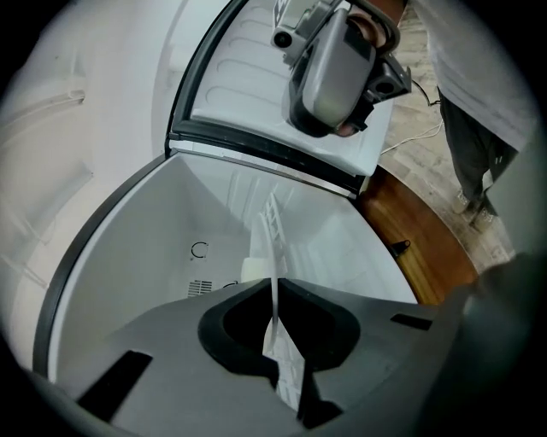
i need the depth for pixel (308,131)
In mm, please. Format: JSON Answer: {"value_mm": 62}
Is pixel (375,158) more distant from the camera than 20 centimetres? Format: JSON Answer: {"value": true}
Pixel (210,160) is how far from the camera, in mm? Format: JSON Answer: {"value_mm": 217}
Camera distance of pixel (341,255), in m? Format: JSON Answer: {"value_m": 0.34}
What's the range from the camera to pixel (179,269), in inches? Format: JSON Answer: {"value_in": 10}
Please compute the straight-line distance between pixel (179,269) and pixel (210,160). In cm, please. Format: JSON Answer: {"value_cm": 25}
